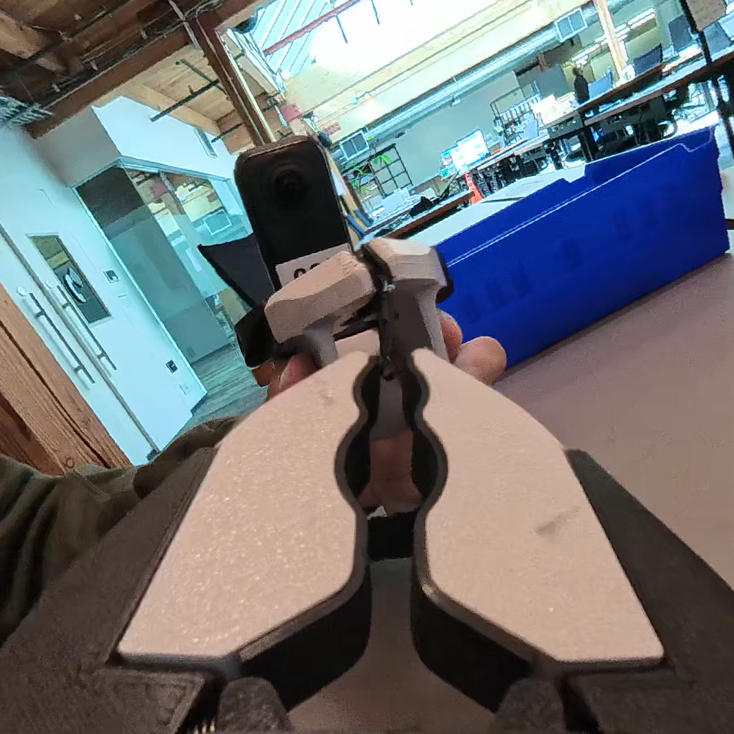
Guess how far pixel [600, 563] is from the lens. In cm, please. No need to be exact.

~7 centimeters

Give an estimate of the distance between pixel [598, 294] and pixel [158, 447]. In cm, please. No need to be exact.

~458 centimeters

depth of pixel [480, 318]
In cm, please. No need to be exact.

~45 centimeters

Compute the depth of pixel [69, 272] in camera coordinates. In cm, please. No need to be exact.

~467 centimeters

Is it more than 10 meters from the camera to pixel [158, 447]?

no

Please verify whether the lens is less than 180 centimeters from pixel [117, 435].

no

